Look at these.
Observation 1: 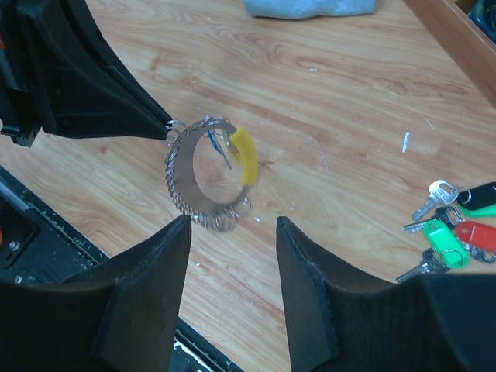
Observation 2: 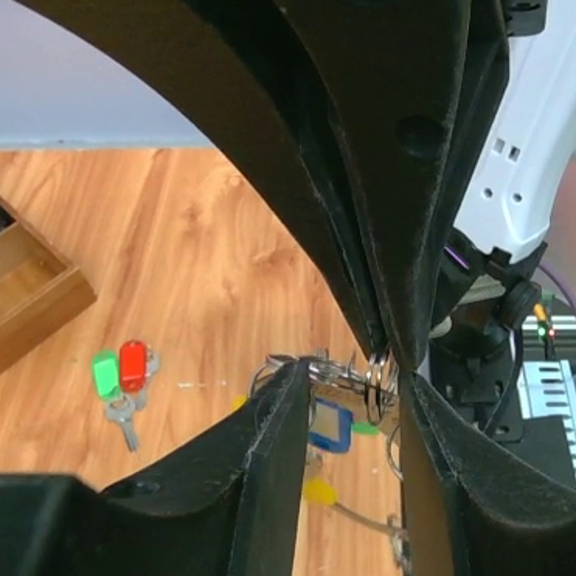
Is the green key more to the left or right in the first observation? Right
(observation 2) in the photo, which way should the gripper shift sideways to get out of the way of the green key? Right
